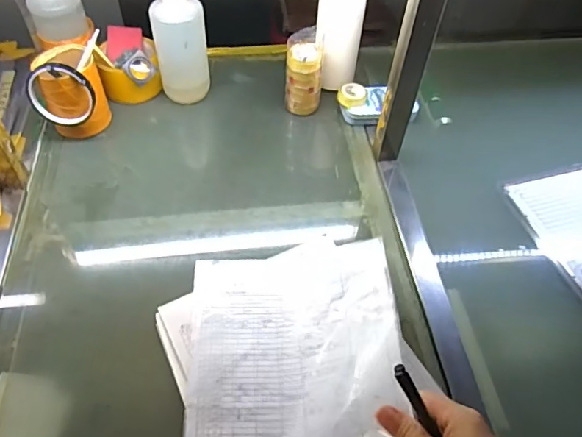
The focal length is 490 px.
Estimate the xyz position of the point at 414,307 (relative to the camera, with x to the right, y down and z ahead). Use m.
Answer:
(0.135, 0.099, 0.555)

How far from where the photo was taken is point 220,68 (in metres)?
0.786

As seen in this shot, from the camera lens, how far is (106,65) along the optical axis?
2.262 ft

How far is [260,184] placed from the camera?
654 millimetres

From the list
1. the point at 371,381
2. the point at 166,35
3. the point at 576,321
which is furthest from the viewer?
the point at 166,35

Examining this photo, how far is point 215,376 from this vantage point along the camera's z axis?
1.580 feet

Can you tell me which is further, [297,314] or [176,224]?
[176,224]

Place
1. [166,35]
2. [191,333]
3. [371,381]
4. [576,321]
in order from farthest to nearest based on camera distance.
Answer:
[166,35], [576,321], [191,333], [371,381]

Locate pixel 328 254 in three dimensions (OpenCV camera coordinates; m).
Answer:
(0.040, 0.041, 0.553)

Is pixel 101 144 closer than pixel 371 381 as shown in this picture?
No

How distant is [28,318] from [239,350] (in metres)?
0.235

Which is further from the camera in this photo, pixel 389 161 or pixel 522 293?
pixel 389 161

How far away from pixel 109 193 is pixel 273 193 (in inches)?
8.45

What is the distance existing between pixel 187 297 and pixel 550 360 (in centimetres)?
39.8

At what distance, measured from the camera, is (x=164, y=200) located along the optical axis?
0.625 m

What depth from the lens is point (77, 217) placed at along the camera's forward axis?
23.46 inches

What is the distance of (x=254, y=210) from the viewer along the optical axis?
0.627 meters

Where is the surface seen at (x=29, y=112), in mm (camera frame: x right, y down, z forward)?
(-384, -154, 693)

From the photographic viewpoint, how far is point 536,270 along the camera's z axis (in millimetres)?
612

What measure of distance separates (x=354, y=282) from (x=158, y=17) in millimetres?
428

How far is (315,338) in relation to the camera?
1.633ft

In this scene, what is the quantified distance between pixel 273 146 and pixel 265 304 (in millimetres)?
248

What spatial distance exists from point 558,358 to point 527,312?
0.200 feet
